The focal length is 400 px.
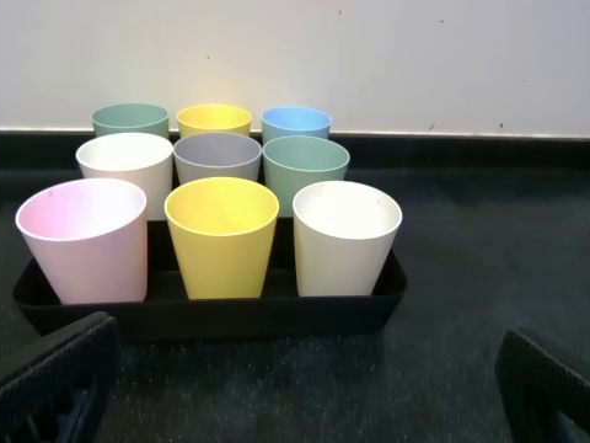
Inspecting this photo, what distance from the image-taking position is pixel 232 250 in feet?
0.808

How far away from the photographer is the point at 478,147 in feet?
1.729

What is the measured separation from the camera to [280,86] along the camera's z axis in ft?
1.489

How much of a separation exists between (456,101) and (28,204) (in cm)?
47.1

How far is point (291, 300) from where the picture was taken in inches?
10.46

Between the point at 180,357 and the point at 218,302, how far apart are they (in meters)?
0.047

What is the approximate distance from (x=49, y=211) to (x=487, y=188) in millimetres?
475

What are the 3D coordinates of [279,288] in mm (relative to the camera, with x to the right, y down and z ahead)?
(-13, 55, 324)

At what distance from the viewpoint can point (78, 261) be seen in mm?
231

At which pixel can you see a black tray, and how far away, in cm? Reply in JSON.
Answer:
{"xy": [210, 316], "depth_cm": 26.4}

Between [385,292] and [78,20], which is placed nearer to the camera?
[385,292]

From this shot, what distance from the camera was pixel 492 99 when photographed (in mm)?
510

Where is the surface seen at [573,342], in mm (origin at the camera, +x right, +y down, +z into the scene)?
(211, 92, 303)

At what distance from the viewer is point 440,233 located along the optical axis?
1.351 feet

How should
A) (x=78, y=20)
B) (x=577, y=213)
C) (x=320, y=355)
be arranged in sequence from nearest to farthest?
(x=320, y=355), (x=78, y=20), (x=577, y=213)

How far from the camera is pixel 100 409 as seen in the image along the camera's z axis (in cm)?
8.9

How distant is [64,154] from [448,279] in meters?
0.421

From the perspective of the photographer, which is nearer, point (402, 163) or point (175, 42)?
point (175, 42)
